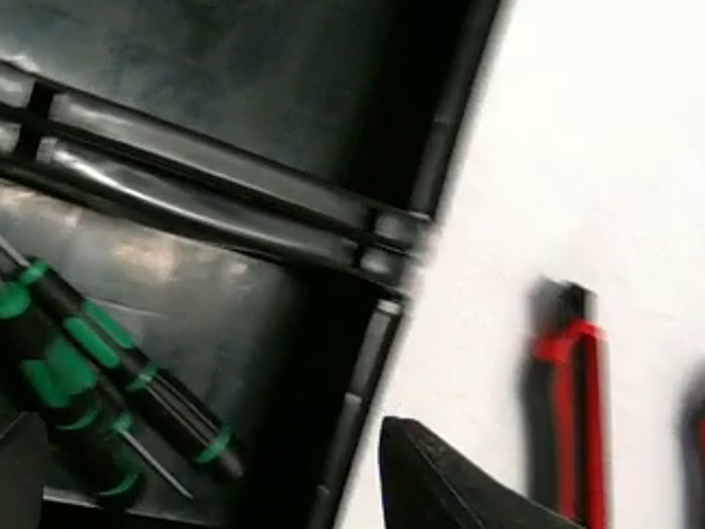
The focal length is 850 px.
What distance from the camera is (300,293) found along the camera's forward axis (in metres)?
0.306

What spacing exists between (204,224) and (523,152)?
18.1 centimetres

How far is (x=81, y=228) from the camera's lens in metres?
0.264

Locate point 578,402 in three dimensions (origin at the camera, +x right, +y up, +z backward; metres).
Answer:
(0.093, -0.058, -0.364)

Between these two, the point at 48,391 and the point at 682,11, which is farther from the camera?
the point at 682,11

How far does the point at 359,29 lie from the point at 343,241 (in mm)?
109

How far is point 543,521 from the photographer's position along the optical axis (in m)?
0.097

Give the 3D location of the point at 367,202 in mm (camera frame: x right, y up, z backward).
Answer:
(3, 16, -225)

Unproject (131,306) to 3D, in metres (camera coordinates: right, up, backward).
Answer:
(-0.073, -0.014, -0.275)

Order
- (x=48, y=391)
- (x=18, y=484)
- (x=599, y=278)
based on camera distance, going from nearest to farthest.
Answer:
(x=18, y=484) → (x=48, y=391) → (x=599, y=278)

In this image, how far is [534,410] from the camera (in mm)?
374

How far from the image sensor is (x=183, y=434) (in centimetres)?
28.2

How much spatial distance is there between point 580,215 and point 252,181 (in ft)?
0.663

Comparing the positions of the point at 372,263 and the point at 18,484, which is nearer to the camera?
the point at 18,484

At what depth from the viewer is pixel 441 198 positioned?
0.281m

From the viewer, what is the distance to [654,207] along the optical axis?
39.3cm

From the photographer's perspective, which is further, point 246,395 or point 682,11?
point 682,11

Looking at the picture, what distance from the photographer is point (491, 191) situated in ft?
1.138

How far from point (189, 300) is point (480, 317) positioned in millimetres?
125

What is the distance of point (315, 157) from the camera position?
301mm

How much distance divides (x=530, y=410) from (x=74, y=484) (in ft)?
0.645

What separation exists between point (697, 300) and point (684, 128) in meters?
0.079

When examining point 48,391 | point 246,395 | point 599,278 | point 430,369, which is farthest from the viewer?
point 599,278
